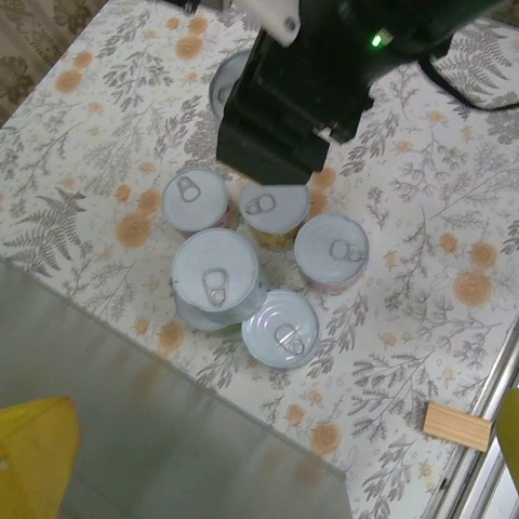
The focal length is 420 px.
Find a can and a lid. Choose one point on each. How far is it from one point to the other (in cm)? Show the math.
Can: at (332, 245), depth: about 42.4 cm
Lid: at (281, 334), depth: about 40.3 cm
Gap across the image: about 10.0 cm
Depth gap = 42.4 - 40.3 = 2.1 cm
Distance = sqrt(gap across the image^2 + depth gap^2) = sqrt(10.0^2 + 2.1^2) = 10.2 cm
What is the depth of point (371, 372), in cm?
44.0
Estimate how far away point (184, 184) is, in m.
0.464
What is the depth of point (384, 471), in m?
0.411
